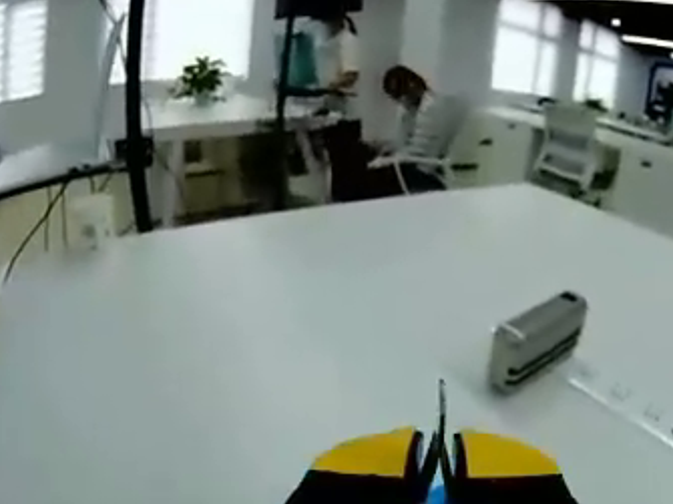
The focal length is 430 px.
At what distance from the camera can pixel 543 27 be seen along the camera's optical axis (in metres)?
4.706

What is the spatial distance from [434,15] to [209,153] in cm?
254.6

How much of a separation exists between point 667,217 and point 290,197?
2247mm

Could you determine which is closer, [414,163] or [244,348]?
[244,348]

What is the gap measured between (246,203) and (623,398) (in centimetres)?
255.1

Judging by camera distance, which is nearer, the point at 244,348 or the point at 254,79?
the point at 244,348

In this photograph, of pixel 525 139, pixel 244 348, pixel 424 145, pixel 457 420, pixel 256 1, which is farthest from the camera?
pixel 256 1

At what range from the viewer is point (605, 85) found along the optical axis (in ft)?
16.201

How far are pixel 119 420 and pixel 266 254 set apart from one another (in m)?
0.342

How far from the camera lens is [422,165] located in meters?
2.246

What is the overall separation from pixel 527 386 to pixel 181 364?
326 millimetres

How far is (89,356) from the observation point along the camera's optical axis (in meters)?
0.377

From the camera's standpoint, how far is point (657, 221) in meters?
1.988

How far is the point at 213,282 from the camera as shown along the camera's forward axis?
0.529 meters

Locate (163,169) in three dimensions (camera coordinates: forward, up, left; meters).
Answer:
(1.987, 0.389, 0.884)

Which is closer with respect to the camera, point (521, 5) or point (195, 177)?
point (195, 177)

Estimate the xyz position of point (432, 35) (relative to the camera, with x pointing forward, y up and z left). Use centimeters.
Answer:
(370.5, 213.5, -86.9)

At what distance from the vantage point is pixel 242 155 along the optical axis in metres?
2.623

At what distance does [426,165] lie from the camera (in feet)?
7.374

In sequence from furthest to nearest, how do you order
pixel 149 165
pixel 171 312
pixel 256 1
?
1. pixel 256 1
2. pixel 149 165
3. pixel 171 312

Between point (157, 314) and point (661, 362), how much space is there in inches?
22.35

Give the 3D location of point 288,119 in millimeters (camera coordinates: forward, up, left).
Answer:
(2059, 655, 260)

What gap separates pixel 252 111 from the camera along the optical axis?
231.1 centimetres
